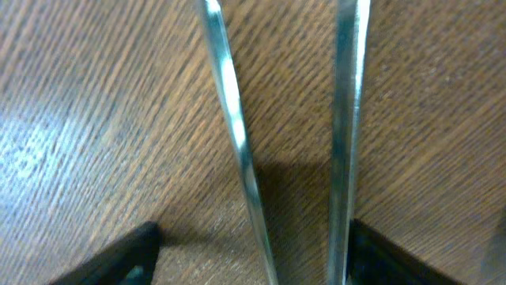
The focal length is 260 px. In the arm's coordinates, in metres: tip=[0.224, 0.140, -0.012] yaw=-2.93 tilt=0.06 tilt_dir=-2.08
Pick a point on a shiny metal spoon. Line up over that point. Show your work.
Shiny metal spoon: at (215, 31)
Going straight down, the gripper lands at: (251, 230)
Gap right in the picture ≈ -0.011 m
Gap up in the picture ≈ 0.069 m
Picture right, in the arm's axes = (cos(yaw), sin(yaw)) = (cos(-2.93), sin(-2.93)) = (-0.978, -0.210)
Picture up, in the arm's axes = (-sin(yaw), cos(yaw)) = (0.210, -0.978)
Move = gap right × picture right + gap up × picture up = -0.011 × (-0.978, -0.210) + 0.069 × (0.210, -0.978) = (0.025, -0.065) m
Target = tip + move = (0.224, 0.140) + (0.025, -0.065) = (0.249, 0.075) m
Distance to move = √(0.025² + (-0.065)²) = 0.070 m
Lined up before moving (within 0.02 m)? 0.070 ≥ 0.02, so no
